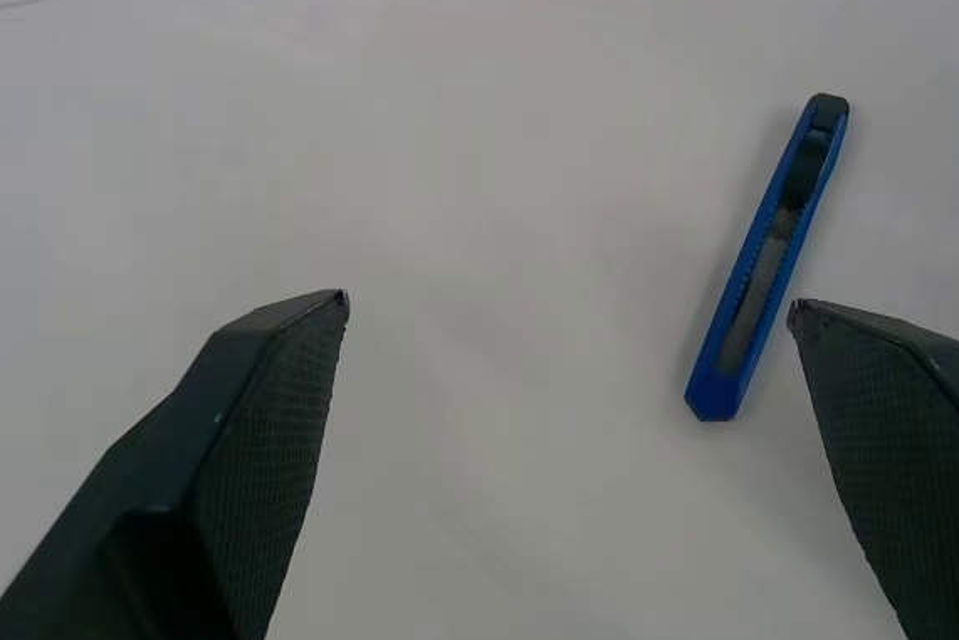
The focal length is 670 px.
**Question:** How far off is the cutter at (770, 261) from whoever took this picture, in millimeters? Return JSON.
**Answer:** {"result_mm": 201}

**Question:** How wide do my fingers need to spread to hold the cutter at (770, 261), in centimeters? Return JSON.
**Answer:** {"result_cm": 1.6}

